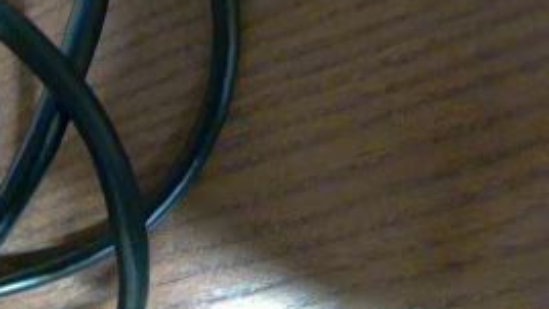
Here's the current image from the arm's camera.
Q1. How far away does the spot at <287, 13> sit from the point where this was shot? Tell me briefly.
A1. Roughly 113 mm.

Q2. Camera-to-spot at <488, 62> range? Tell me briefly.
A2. It's 109 mm away.

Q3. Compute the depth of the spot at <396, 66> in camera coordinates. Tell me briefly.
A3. Approximately 111 mm.

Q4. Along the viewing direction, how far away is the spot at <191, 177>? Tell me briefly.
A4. Its depth is about 117 mm.

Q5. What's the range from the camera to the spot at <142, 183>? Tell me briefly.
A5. 121 mm.

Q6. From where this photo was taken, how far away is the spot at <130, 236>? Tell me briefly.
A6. Somewhere near 109 mm.

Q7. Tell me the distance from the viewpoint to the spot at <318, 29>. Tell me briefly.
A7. Estimated at 112 mm.

